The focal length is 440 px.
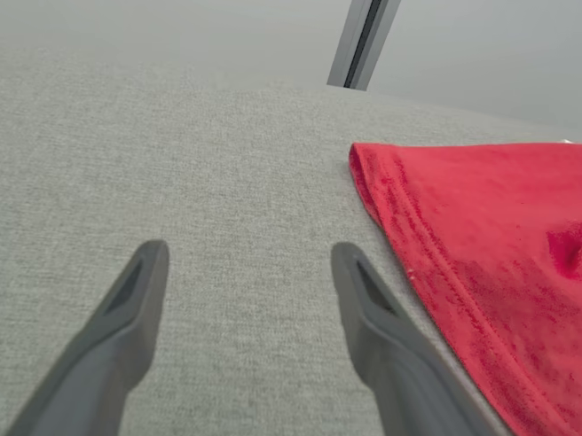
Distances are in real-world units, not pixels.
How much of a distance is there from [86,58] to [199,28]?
33.7cm

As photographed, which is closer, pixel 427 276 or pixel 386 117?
pixel 427 276

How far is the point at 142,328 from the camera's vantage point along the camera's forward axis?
0.256ft

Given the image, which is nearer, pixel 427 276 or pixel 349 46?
pixel 427 276

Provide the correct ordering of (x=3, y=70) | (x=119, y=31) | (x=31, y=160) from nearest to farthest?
(x=31, y=160) → (x=3, y=70) → (x=119, y=31)

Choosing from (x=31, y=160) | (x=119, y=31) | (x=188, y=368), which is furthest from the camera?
(x=119, y=31)

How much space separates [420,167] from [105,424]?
203mm

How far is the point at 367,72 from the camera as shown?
0.713 meters

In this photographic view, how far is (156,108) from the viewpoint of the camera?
0.920 feet

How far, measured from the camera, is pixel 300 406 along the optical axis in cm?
14.5

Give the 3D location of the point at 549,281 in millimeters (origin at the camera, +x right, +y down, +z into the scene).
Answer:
(97, 24, 167)

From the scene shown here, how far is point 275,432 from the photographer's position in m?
0.137

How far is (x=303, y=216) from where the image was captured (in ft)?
0.723

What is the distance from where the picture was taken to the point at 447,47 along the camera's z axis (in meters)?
0.697

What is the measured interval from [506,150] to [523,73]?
1.909ft

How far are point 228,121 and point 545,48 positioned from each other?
650mm

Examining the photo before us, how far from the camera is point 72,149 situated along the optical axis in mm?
224

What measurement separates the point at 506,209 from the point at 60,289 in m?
0.197

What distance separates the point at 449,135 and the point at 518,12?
465mm

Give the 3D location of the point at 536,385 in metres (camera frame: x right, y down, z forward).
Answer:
(0.087, 0.060, 0.157)

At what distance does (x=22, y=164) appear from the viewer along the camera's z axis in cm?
20.6

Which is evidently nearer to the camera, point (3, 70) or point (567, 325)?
point (567, 325)

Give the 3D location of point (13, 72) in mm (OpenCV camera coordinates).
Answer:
(-190, -101, 284)
